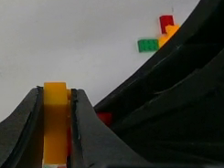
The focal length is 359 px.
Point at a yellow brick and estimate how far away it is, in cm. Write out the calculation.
Location: (55, 115)
Opposite edges: (56, 82), (56, 164)
Size in pixels = 164 - 82 = 82 px
Physical size: about 3.4 cm
Depth = focal length * physical size / size in pixels = 359 * 3.4 / 82 = 14.9 cm
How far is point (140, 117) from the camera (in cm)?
14.0
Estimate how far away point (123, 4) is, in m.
0.468
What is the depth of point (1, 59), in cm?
39.7
